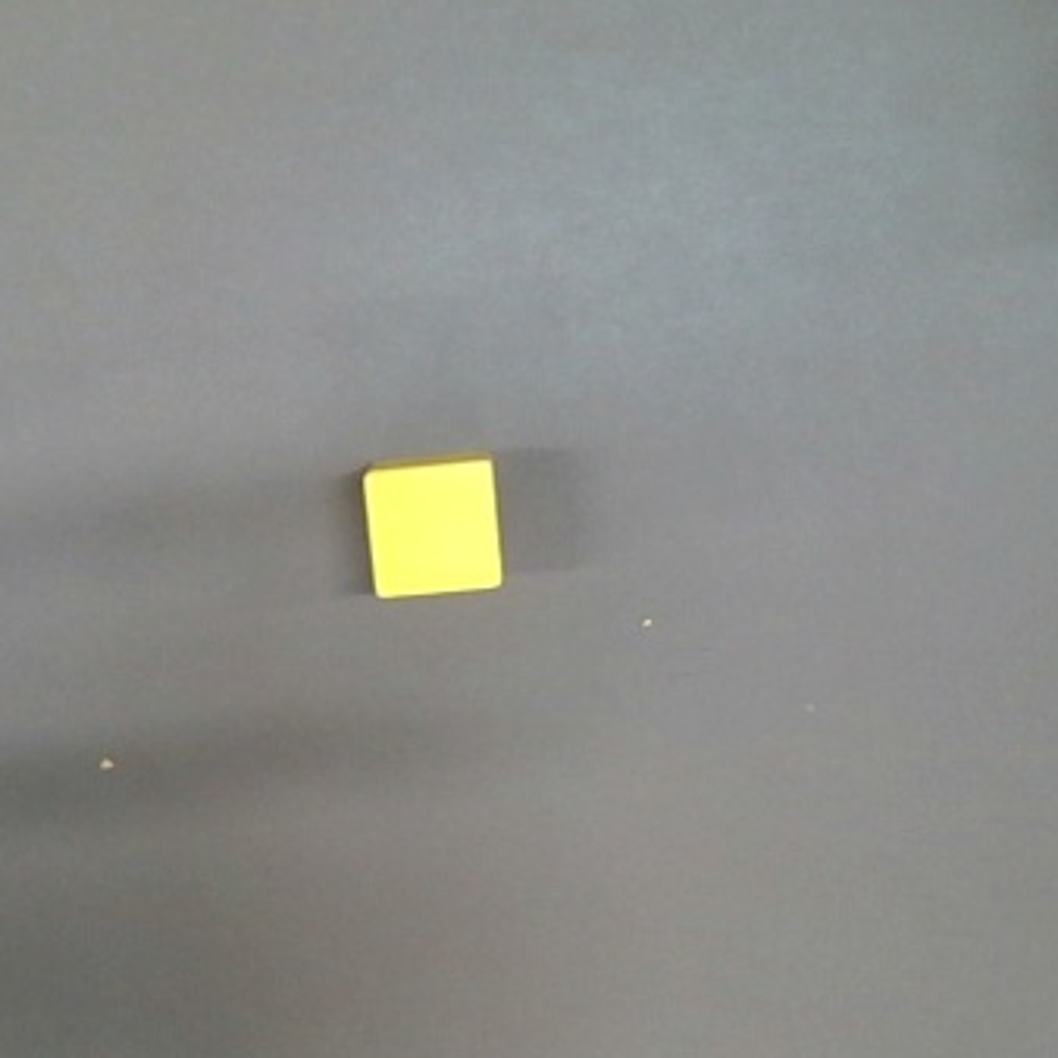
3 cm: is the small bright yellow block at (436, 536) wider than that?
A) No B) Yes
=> B
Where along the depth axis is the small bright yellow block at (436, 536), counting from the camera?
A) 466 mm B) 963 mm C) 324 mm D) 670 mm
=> A
